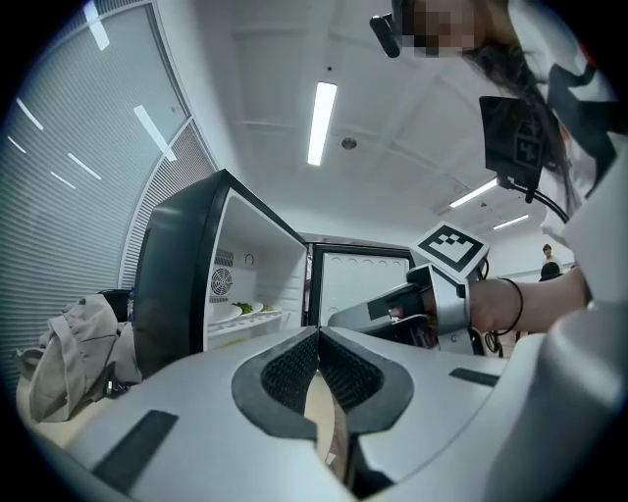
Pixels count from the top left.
shallower of point column 263, row 141 and point column 204, row 307: point column 204, row 307
point column 372, row 168 depth: 2.9 m
point column 299, row 206 camera depth: 3.2 m
larger camera distance point column 305, row 169 or point column 257, row 133: point column 305, row 169
distance from point column 257, row 133 to point column 228, row 288: 3.0 m
point column 228, row 288 z-depth: 0.4 m
